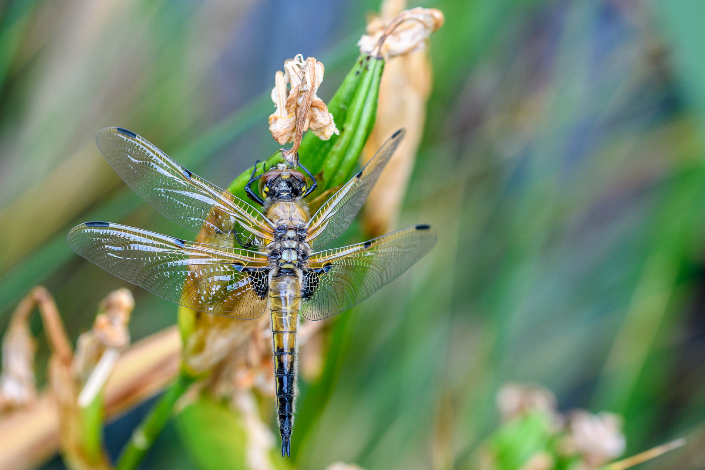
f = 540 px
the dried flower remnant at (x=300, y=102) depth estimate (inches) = 3
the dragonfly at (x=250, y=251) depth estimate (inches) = 4
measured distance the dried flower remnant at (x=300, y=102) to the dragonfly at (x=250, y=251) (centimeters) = 3
